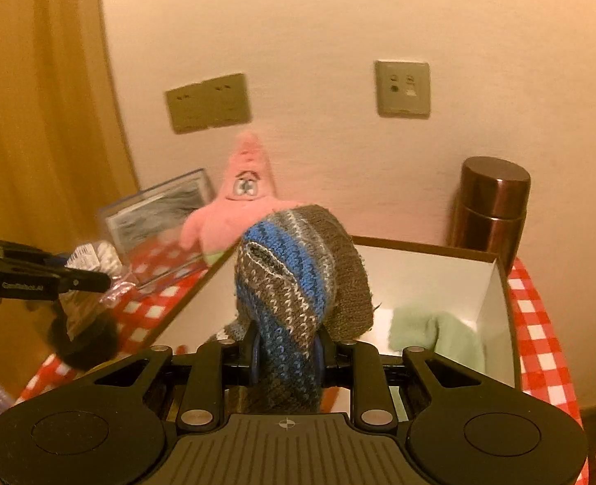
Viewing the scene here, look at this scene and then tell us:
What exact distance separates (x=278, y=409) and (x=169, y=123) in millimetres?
581

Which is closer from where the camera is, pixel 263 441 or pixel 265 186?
pixel 263 441

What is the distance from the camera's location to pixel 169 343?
11.87 inches

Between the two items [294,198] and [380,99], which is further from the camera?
[294,198]

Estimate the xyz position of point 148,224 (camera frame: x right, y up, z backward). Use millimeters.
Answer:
(-265, 34, -502)

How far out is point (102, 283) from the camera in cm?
22.4

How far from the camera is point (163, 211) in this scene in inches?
20.30

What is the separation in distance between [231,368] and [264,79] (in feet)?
1.592

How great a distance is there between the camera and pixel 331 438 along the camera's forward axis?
50 mm

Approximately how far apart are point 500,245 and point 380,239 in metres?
0.183

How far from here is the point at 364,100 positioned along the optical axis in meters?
0.440

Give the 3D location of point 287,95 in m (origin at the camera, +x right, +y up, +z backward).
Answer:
(-0.015, 0.241, -0.466)

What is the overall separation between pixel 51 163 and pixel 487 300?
70.4cm

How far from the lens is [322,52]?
0.415 m

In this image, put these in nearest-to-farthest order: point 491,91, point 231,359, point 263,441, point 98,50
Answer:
point 263,441 < point 231,359 < point 491,91 < point 98,50

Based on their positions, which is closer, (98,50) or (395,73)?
(395,73)

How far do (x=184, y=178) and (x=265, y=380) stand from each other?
49.6cm

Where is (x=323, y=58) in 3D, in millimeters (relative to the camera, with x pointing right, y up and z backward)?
(42, 287, -420)

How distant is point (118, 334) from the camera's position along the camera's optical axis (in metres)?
0.422

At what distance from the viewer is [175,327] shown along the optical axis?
0.312 metres

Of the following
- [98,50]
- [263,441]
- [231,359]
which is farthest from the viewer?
[98,50]

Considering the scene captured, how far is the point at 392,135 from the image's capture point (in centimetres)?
45.6

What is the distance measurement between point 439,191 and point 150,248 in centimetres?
51.2
